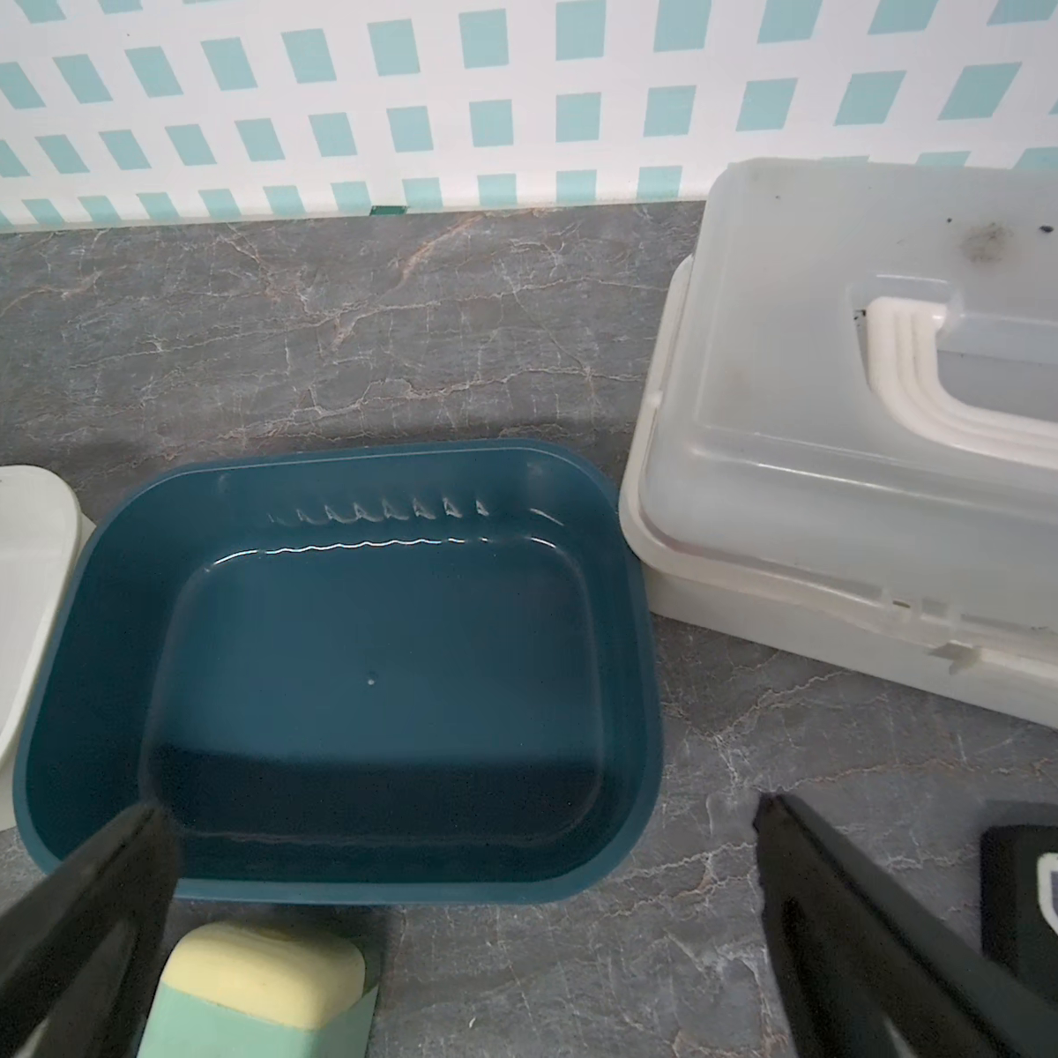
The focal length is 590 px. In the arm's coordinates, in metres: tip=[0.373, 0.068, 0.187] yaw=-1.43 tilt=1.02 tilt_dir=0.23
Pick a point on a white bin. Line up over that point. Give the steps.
White bin: pixel (973, 472)
Where the gripper would land: (510, 875)
Error right in the picture ≈ 0.136 m
Error up in the picture ≈ 0.089 m
Picture right, in the arm's axes = (cos(yaw), sin(yaw)) = (cos(-1.43), sin(-1.43)) = (0.140, -0.990)
Picture up, in the arm's axes = (-sin(yaw), cos(yaw)) = (0.990, 0.140)
Move = error right × picture right + error up × picture up = 0.136 × (0.140, -0.990) + 0.089 × (0.990, 0.140) = (0.107, -0.122) m
Target = tip + move = (0.373, 0.068) + (0.107, -0.122) = (0.480, -0.054) m
Distance to move = √(0.107² + (-0.122)²) = 0.162 m
Already lined up (within 0.02 m)? 0.162 ≥ 0.02, so no
